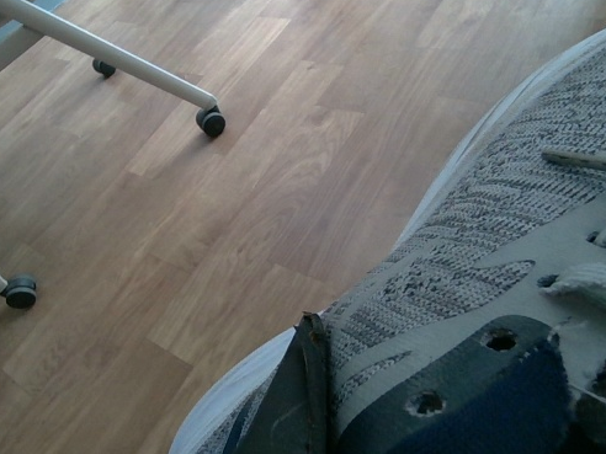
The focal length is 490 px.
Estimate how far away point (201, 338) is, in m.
0.716
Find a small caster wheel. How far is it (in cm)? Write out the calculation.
Position in the image: (210, 118)
Opposite edges: (203, 109), (219, 134)
Apparent size = √((219 − 203)² + (134 − 109)²) = 30 px
Physical size ≈ 5.8 cm
Distance = focal length × physical size / apparent size = 490 × 5.8 / 30 = 94.7 cm
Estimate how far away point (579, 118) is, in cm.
12.3
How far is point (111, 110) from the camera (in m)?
1.212
